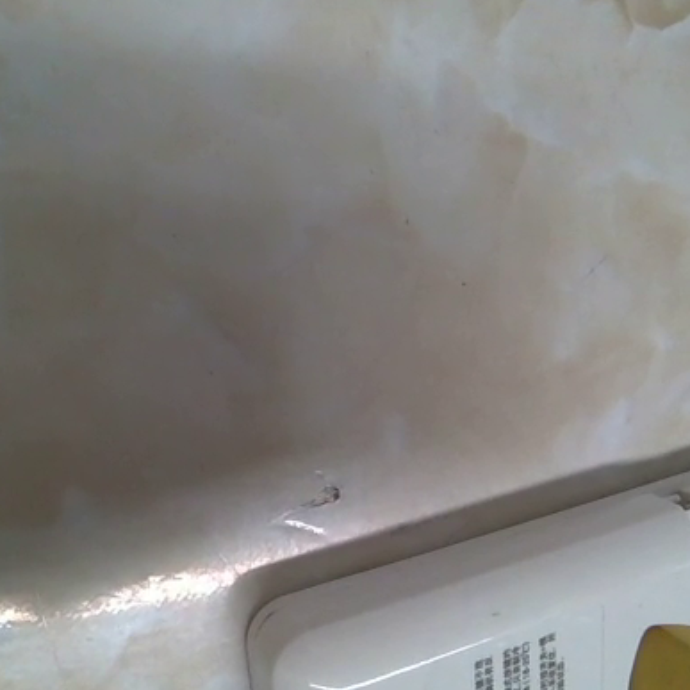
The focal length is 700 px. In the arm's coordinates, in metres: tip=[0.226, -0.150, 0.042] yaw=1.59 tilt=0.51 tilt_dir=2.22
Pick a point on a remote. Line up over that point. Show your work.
Remote: pixel (505, 678)
Going straight down, the gripper lands at: (209, 570)
Gap right in the image: about 0.051 m
Gap up in the image: about -0.022 m
Image right, in the arm's axes = (cos(yaw), sin(yaw)) = (cos(1.59), sin(1.59)) = (-0.019, 1.000)
Image up, in the arm's axes = (-sin(yaw), cos(yaw)) = (-1.000, -0.019)
Move = gap right * image right + gap up * image up = 0.051 * (-0.019, 1.000) + (-0.022) * (-1.000, -0.019) = (0.021, 0.051) m
Target = tip + move = (0.226, -0.150) + (0.021, 0.051) = (0.247, -0.099) m
Length of the move = sqrt(0.021^2 + 0.051^2) = 0.055 m
Lined up already (within 0.02 m)? 0.055 >= 0.02, so no
